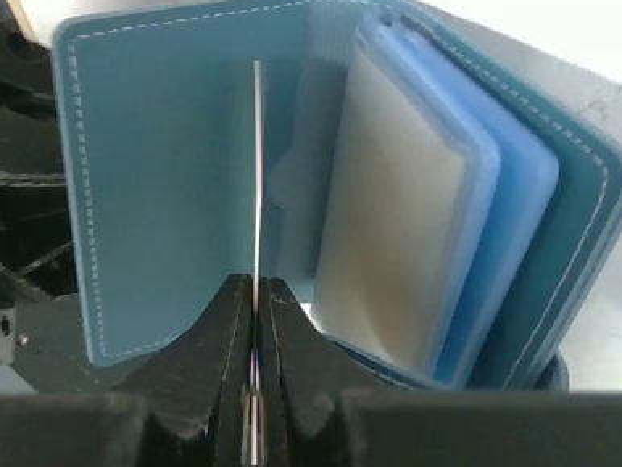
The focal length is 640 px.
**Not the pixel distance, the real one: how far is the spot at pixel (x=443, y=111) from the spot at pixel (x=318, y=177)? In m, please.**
approximately 0.059 metres

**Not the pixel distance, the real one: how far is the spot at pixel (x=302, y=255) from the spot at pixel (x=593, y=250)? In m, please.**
approximately 0.086 metres

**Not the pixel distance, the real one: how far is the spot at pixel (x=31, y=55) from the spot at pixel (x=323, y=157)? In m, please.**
approximately 0.076 metres

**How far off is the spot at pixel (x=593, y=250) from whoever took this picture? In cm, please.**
approximately 11.0 centimetres

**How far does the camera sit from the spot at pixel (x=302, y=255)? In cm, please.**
approximately 18.0 centimetres

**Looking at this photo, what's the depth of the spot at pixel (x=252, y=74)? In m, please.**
approximately 0.143 metres

